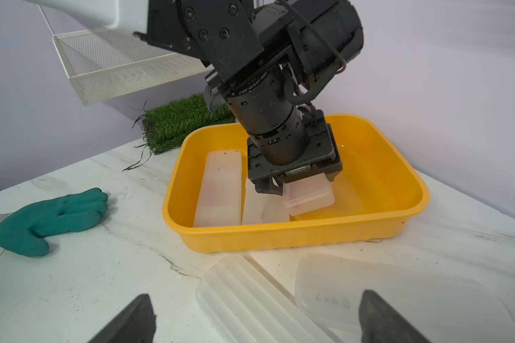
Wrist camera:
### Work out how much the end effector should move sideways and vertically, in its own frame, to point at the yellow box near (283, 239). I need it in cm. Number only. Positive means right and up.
[4.0, -12.8]

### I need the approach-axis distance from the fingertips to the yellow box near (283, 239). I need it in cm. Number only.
18.2

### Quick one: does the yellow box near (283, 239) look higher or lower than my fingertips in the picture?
higher

